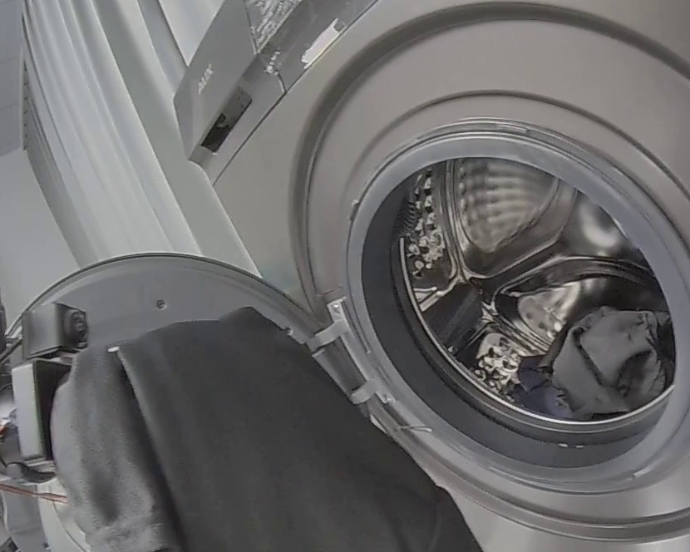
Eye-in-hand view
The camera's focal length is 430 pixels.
* **the spot at pixel (557, 200) z-depth:** 515 millimetres
* **distant one of the spot at pixel (586, 169), the spot at pixel (229, 13):** The spot at pixel (229, 13)
* **camera depth of the spot at pixel (170, 215):** 1460 millimetres
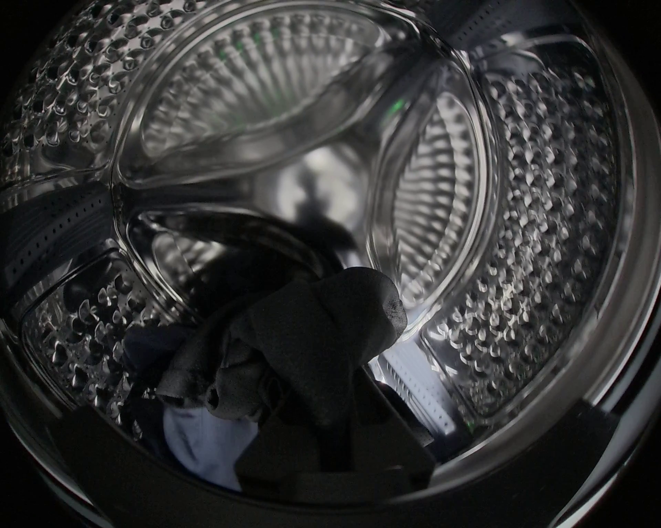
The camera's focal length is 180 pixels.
* **the spot at pixel (419, 342) z-depth:** 252 millimetres
* **camera depth of the spot at pixel (366, 134):** 129 millimetres
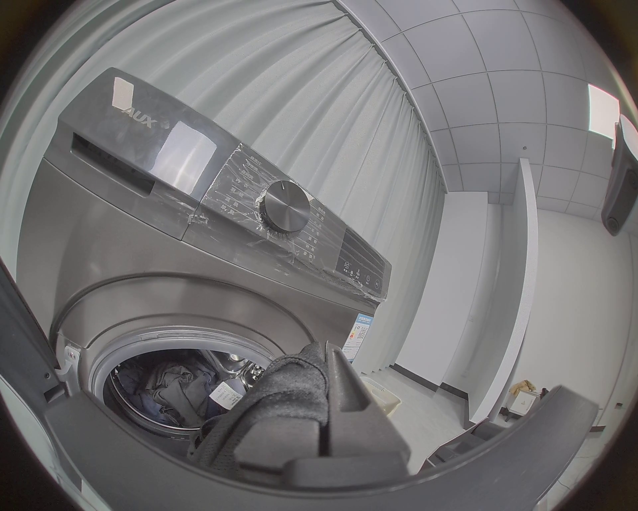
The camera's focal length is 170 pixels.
* **the spot at pixel (417, 320) z-depth:** 2046 millimetres
* **camera depth of the spot at pixel (233, 264):** 170 millimetres
